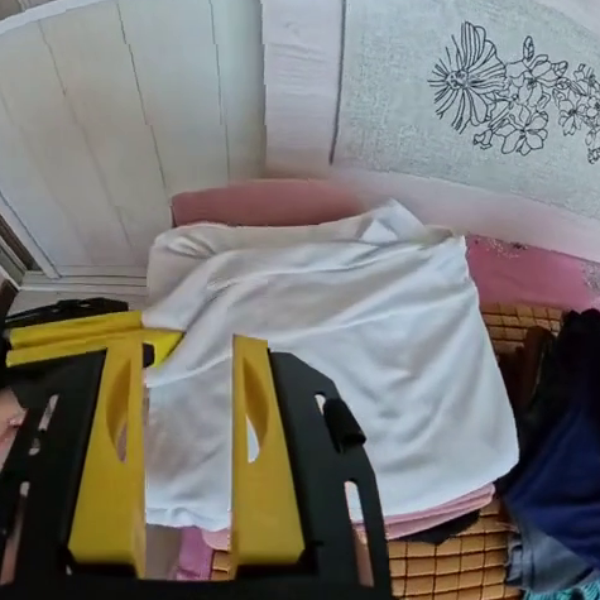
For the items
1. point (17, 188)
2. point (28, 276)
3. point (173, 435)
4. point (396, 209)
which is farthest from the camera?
point (28, 276)

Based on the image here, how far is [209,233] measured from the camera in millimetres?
268

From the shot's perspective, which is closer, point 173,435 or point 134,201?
point 173,435

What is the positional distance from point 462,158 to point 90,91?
687 millimetres

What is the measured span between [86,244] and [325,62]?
88.5 cm

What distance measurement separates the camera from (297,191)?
0.32m

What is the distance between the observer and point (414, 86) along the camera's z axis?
0.46 metres

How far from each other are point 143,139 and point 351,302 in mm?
657

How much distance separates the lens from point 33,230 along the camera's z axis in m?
0.89

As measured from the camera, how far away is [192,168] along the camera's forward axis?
0.74 meters

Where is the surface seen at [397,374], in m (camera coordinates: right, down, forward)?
(0.067, 0.048, 0.237)

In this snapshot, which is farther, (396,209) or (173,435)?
(396,209)

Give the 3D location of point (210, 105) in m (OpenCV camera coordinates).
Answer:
(-0.149, -0.378, 0.619)

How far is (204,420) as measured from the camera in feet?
0.69

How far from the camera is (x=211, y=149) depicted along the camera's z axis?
2.319 feet

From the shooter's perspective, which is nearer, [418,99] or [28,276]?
[418,99]

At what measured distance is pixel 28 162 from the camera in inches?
26.67

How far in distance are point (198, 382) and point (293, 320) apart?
0.07m

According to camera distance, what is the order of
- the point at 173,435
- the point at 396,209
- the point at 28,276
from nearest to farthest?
the point at 173,435 < the point at 396,209 < the point at 28,276

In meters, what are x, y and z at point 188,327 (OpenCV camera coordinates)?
(-0.074, 0.018, 0.228)

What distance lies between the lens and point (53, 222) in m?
0.87

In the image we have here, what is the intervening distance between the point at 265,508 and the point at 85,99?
31.41 inches

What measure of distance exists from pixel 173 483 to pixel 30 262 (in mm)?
1293
